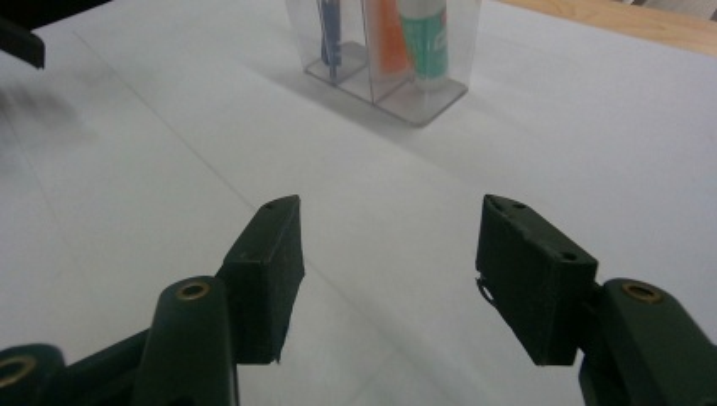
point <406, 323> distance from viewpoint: 6 in
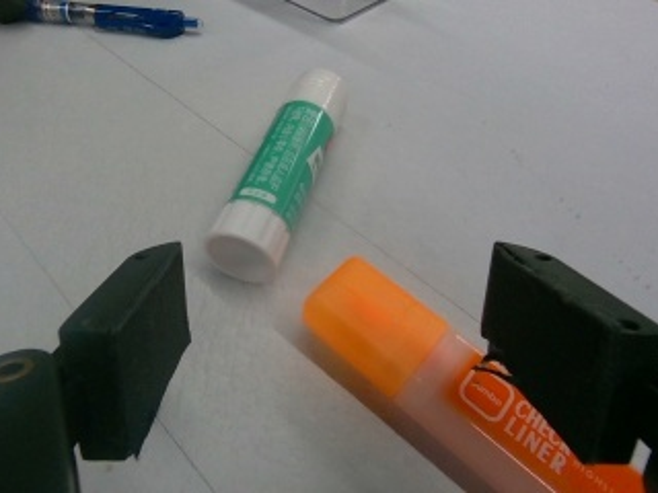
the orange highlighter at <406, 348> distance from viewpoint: 5 in
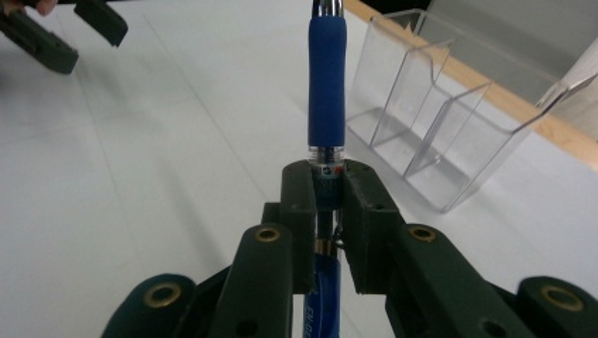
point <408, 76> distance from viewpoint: 9 in
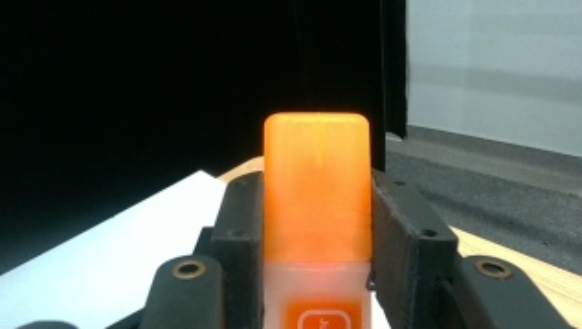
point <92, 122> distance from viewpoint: 32 in
